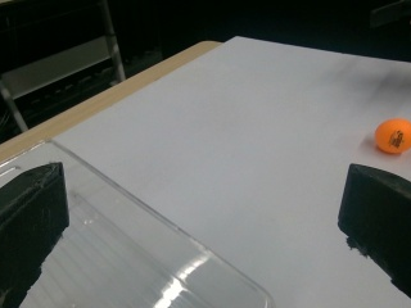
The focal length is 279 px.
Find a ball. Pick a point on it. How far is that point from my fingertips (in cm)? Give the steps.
Where the fingertips would meet: at (203, 170), depth ≈ 11.2 cm
Ball: at (396, 135), depth ≈ 30.6 cm
Ahead = object depth − fingertip depth = 30.6 − 11.2 = 19.4 cm
Right of the fingertips ≈ 23.2 cm
Down from the fingertips ≈ -2.7 cm
Straight-line distance = √(ahead² + right² + down²) = √(19.4² + 23.2² + (-2.7)²) = 30.4 cm
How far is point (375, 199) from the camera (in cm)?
7.4
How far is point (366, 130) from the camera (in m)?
0.36
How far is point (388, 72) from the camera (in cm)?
48.3
